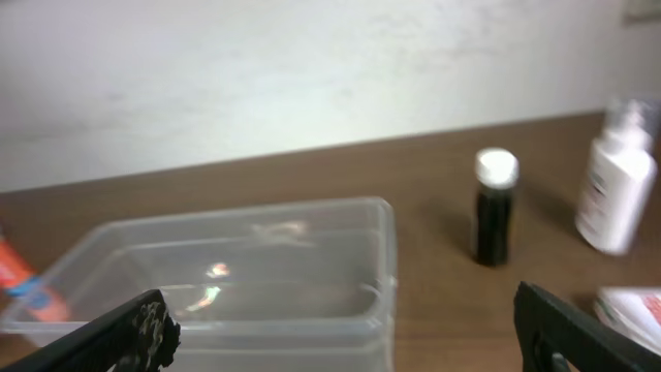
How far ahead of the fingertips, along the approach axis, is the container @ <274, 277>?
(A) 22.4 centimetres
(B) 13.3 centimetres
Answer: A
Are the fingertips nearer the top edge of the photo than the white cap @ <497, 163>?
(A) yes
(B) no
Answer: B
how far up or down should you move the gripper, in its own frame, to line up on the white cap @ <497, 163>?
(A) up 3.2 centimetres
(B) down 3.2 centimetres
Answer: B
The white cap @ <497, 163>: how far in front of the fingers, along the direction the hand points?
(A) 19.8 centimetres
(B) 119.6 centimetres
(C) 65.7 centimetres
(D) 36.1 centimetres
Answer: A
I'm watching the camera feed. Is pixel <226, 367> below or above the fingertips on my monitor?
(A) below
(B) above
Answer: A
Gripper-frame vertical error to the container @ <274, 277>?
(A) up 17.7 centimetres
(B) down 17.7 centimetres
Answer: B
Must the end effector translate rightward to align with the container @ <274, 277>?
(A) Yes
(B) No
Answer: B
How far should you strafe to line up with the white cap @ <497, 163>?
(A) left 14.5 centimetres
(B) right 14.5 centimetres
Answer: B
